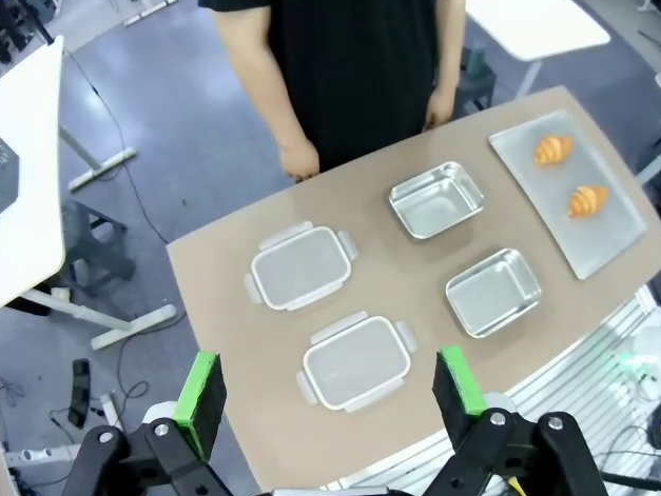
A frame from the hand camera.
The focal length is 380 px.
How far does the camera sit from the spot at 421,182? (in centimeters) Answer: 80.1
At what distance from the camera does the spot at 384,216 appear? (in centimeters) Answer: 81.2
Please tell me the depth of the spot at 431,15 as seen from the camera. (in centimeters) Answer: 67.4
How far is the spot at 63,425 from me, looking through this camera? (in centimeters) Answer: 147.9
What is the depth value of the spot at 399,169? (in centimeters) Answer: 85.3
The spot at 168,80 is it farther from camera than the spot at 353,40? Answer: yes
